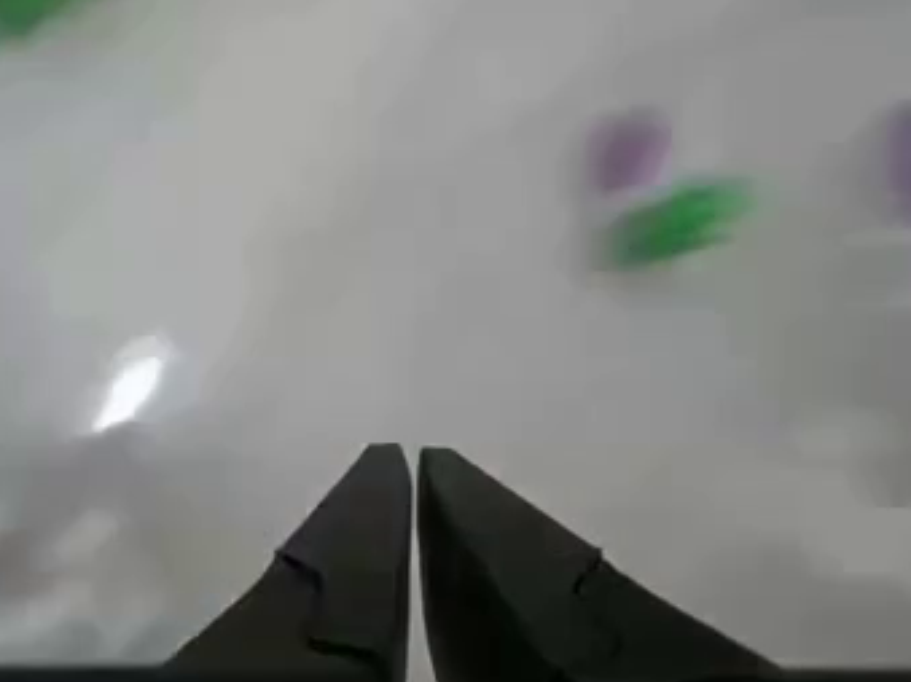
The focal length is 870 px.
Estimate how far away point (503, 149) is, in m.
0.21
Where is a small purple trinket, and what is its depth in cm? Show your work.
Pixel: (630, 146)
Opposite edges: (631, 114), (631, 189)
Span in pixels = 189 - 114 = 75 px
Real span ≈ 2.0 cm
Distance = focal length × real span / span in pixels = 870 × 2.0 / 75 = 23.2 cm
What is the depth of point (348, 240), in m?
0.19
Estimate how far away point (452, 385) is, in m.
0.20
